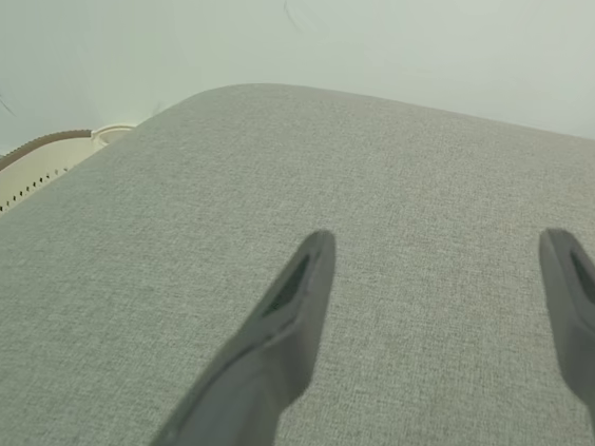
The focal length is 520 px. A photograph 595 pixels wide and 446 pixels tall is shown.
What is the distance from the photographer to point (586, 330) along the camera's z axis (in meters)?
0.073

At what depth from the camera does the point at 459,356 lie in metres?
0.217

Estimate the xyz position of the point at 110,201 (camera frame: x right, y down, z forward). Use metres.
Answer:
(-0.107, -0.012, 0.339)

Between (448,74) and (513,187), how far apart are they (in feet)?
1.102

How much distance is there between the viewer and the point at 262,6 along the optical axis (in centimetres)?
65.9

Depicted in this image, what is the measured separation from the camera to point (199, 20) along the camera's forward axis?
695 millimetres

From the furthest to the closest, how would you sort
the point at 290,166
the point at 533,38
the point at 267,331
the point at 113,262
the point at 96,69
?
the point at 96,69
the point at 533,38
the point at 290,166
the point at 113,262
the point at 267,331

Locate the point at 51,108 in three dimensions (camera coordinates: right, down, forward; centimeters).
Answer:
(-34.3, -16.4, 84.0)

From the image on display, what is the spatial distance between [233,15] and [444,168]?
0.432m

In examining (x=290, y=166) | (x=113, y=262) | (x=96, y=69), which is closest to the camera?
(x=113, y=262)

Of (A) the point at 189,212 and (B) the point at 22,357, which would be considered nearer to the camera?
(B) the point at 22,357

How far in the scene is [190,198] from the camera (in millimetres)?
333

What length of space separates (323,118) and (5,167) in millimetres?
554

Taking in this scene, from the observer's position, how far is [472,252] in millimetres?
270

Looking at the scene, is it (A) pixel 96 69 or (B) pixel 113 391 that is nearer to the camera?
(B) pixel 113 391

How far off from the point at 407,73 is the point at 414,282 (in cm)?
44.7

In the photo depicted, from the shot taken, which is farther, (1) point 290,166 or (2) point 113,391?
(1) point 290,166

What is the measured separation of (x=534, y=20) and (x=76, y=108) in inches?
25.18

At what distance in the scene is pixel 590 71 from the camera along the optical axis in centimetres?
55.6

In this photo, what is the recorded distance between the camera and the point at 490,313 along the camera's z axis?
0.769 ft

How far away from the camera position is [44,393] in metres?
0.225

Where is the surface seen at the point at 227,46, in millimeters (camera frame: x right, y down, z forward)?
(-85, -225, 700)

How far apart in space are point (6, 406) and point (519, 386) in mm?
202
